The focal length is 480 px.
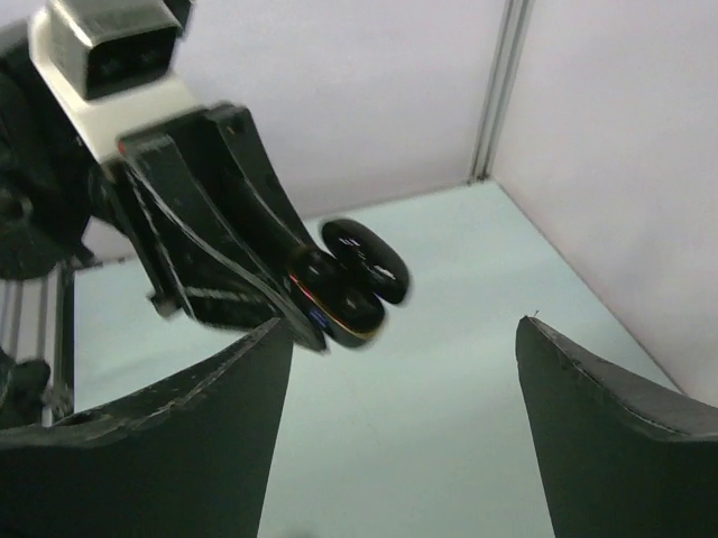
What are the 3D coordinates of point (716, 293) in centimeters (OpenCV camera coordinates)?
(42.0, 2.8, 52.5)

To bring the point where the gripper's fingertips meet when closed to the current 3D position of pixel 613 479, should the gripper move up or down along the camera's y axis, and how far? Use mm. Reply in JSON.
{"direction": "down", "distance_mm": 18}

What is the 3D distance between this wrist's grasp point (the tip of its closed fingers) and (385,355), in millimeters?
491

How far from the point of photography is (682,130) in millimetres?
521

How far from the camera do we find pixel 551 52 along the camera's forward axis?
2.263ft

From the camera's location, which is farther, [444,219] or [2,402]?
[444,219]

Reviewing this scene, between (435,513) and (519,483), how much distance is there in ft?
0.33

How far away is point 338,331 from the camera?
217 mm

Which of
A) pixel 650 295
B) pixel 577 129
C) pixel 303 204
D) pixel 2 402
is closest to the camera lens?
pixel 2 402

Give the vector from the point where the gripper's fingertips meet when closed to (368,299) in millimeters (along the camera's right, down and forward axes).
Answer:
(-9, -4, 68)

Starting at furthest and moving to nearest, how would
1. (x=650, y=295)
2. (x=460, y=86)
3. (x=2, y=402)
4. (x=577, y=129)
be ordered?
(x=460, y=86), (x=577, y=129), (x=650, y=295), (x=2, y=402)

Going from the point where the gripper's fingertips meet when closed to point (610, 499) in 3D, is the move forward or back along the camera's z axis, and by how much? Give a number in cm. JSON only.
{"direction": "back", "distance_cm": 7.0}

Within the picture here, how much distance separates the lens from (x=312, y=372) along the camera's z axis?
614 millimetres

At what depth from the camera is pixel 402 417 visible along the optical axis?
1.877 ft

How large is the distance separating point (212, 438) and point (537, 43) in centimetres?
78.7

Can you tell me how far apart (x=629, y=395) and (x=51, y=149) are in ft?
1.03

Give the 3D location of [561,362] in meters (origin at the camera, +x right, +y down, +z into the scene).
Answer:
(0.045, 0.021, 0.104)

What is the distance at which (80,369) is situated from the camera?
617 mm

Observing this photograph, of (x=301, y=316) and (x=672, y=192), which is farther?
(x=672, y=192)

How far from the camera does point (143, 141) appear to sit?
22.2 centimetres

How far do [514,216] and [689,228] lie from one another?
0.32 metres

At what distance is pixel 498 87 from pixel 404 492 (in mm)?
649

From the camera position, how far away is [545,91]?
71.9 centimetres

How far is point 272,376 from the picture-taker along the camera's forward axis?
0.13m

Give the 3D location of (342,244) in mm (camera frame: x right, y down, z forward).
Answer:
(-7, -11, 220)

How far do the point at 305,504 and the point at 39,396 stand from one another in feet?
1.08

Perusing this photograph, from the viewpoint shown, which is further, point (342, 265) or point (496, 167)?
point (496, 167)
